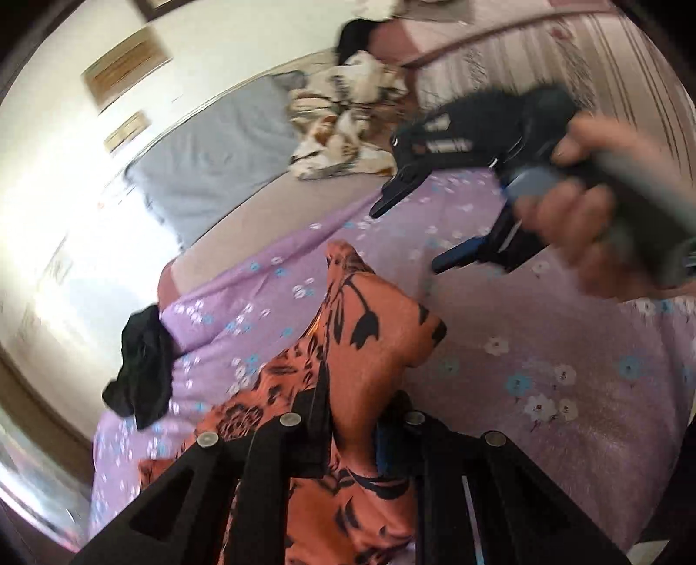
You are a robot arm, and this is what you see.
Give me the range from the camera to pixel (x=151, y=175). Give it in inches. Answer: 21.9
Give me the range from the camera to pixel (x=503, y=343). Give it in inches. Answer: 8.4
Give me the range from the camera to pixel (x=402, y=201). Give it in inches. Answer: 22.5
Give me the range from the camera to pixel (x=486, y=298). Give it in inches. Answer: 10.4
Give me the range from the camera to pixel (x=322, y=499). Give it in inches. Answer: 6.0
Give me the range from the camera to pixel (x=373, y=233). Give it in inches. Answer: 20.9
